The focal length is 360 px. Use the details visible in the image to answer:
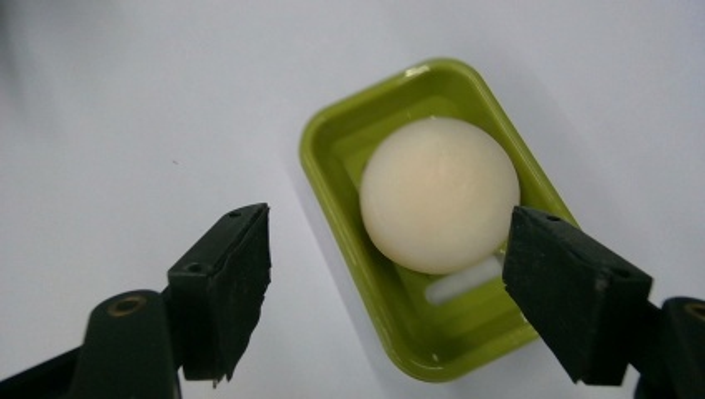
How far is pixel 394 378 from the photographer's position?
170 mm

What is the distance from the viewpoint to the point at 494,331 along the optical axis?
14.5 centimetres

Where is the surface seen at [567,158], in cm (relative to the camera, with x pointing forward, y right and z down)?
(18.9, 11.3, -2.1)

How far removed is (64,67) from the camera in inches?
9.43

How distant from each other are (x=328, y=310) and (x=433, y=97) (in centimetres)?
12.0

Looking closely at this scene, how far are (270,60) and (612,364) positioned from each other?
0.218 metres

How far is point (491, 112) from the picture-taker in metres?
0.163

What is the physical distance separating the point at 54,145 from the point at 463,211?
0.248m

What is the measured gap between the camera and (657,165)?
0.600 feet

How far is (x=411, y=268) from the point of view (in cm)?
15.2

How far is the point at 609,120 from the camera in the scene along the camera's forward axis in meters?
0.191

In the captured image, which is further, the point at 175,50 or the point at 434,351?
the point at 175,50

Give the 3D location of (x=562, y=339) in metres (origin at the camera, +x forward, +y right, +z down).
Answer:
(0.074, 0.044, 0.029)

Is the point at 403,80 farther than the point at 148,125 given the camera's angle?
No

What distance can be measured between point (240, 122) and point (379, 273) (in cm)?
12.4

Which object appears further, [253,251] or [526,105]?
[526,105]

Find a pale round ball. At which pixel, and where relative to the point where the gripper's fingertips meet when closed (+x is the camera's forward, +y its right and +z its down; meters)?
[441, 203], offset (0.030, 0.026, -0.005)

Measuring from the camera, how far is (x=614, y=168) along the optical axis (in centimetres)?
18.5
